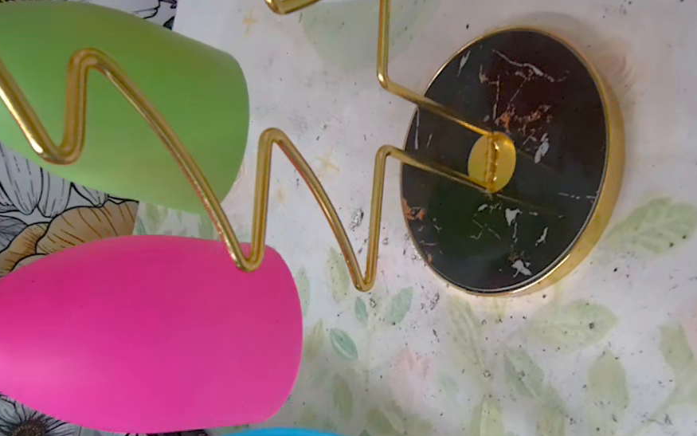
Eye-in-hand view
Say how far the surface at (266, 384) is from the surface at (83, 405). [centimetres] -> around 6.6 centimetres
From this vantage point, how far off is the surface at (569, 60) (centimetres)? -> around 29.8 centimetres
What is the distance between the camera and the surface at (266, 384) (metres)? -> around 0.247 metres
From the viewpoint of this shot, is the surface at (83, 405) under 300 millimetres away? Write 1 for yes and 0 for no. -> 1
